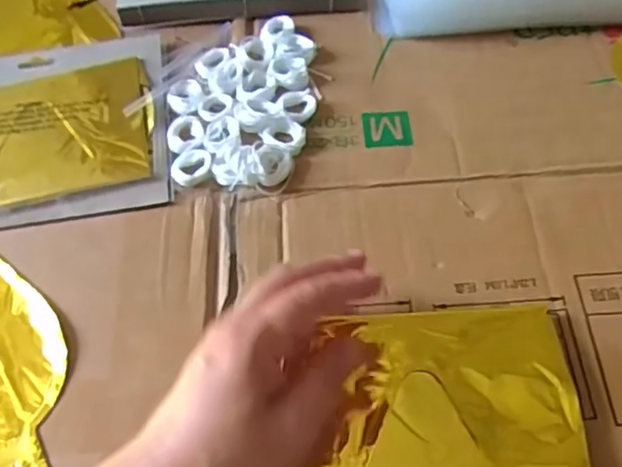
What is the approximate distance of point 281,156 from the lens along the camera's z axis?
42.8 cm

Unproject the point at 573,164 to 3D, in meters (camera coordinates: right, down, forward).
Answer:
(0.174, -0.045, 0.419)

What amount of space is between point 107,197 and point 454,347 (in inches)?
9.73

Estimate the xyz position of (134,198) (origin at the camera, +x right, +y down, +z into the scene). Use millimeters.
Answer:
(-119, -23, 426)

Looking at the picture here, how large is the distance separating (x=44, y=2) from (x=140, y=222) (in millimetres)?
266

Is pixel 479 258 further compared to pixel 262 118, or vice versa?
pixel 262 118

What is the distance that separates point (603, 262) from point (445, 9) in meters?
0.238

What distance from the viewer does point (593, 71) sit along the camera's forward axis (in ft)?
1.548

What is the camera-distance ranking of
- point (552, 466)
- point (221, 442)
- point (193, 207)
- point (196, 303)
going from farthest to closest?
1. point (193, 207)
2. point (196, 303)
3. point (552, 466)
4. point (221, 442)

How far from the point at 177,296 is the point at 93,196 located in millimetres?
101

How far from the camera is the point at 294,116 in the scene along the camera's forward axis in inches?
17.75

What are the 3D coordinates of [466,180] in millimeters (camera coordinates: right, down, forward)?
(103, -35, 418)

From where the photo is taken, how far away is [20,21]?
54.2 centimetres

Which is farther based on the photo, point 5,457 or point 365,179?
point 365,179

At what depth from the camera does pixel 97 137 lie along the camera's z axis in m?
0.451

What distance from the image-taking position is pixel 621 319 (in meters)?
0.361

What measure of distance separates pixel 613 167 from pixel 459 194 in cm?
10.3

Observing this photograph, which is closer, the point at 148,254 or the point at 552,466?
the point at 552,466

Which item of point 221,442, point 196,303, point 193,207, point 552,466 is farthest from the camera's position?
point 193,207

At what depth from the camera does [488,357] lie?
34.0 centimetres

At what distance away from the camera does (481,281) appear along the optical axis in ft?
1.241

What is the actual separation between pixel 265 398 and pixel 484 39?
0.357 metres

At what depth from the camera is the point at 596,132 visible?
43.6cm
